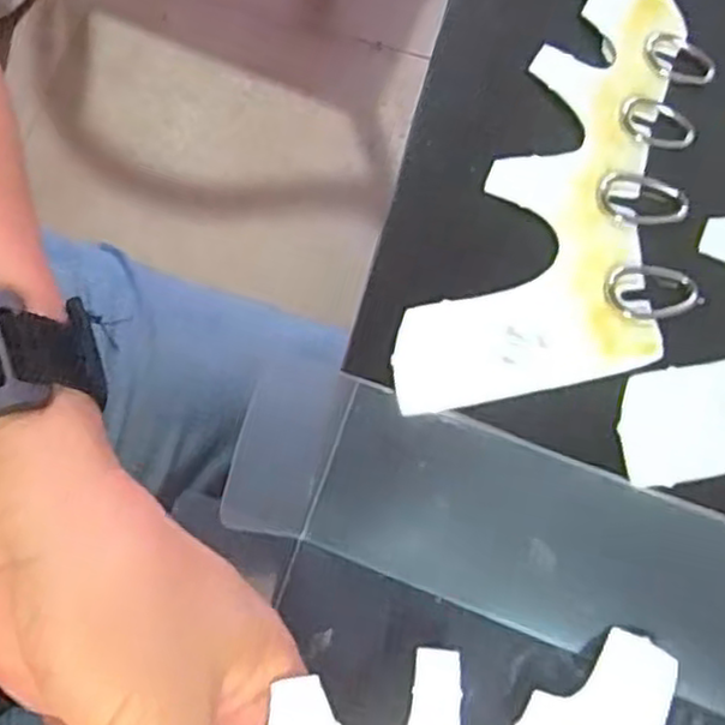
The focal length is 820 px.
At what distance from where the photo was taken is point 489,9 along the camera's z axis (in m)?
0.336

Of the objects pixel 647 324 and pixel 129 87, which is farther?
pixel 129 87

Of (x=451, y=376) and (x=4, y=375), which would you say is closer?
(x=4, y=375)

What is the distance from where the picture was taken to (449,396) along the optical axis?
296mm

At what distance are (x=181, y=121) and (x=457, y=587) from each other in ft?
3.147

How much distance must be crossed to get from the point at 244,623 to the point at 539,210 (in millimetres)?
184

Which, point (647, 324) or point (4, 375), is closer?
point (4, 375)

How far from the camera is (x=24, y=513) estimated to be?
0.614ft

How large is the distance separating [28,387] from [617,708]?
7.86 inches

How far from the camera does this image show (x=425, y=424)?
0.289 meters

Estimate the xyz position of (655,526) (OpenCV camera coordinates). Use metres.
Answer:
(0.090, 0.049, 0.287)

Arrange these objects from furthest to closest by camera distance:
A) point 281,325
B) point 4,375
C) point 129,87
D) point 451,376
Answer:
1. point 129,87
2. point 281,325
3. point 451,376
4. point 4,375

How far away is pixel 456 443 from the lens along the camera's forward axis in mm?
287

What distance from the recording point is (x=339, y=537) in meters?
0.282

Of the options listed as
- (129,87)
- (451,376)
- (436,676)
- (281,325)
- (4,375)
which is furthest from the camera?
(129,87)

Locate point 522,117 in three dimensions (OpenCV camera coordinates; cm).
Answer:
(6.2, -9.8, 32.6)

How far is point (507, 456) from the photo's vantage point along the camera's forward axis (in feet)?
0.937

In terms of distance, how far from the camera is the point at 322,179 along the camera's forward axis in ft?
3.556

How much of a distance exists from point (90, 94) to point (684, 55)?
942 millimetres

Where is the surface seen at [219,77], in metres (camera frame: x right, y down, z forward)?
(-0.206, -0.410, 1.115)

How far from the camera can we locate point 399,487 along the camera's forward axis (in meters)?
0.287

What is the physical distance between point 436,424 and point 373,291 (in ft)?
0.175

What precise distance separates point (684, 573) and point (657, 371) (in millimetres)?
65
